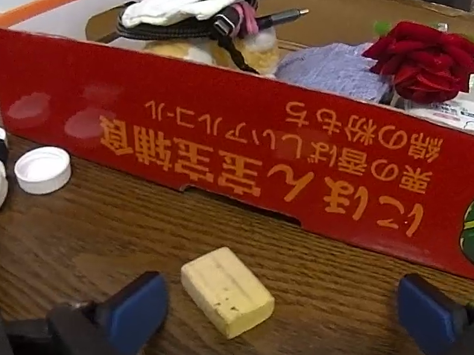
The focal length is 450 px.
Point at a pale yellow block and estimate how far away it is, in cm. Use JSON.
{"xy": [227, 298], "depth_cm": 15.0}
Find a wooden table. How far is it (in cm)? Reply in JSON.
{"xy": [0, 282], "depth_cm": 15.2}
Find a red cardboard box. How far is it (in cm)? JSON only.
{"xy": [259, 125], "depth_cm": 17.2}
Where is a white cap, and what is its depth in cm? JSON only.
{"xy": [43, 169], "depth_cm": 19.8}
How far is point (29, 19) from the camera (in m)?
0.224
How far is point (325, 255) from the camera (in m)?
0.187
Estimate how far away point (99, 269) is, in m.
0.166
